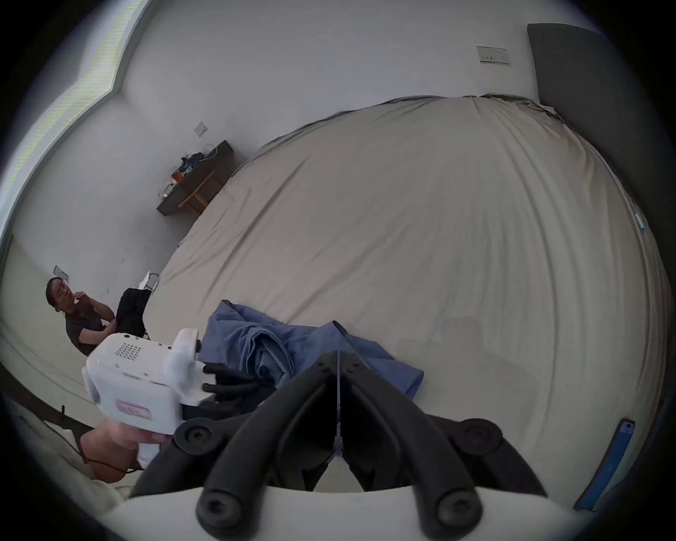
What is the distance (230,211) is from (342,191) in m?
0.545

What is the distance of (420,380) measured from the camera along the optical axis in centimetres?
19.3

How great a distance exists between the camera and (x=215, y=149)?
4.130 ft

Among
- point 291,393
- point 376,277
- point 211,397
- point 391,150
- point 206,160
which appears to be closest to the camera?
point 291,393

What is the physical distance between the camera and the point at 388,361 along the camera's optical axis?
216 millimetres

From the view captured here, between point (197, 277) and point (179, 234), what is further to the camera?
point (179, 234)

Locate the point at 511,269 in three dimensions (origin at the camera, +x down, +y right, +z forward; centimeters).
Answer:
(-0.3, 25.3, 22.0)

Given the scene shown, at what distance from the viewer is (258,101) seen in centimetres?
99.0

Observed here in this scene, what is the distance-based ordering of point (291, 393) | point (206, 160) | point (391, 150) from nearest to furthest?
1. point (291, 393)
2. point (391, 150)
3. point (206, 160)

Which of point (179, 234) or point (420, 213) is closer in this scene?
point (420, 213)

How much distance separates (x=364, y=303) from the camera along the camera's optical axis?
29.5cm

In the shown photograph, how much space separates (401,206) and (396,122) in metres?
0.548

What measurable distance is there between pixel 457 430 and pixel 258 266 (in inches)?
18.43

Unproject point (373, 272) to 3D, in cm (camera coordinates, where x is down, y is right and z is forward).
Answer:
(0.1, 5.6, 31.8)

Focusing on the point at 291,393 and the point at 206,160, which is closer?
the point at 291,393

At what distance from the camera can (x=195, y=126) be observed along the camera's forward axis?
1189 millimetres

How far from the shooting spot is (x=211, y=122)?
3.787 ft

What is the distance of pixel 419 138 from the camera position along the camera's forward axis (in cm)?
49.8

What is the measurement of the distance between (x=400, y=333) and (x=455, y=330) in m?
0.073

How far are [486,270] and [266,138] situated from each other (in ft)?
5.417

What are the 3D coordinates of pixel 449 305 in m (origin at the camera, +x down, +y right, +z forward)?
(0.047, 0.150, 0.240)

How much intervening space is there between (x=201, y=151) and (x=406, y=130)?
1955 mm

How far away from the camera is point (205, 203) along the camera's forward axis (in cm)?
127.3
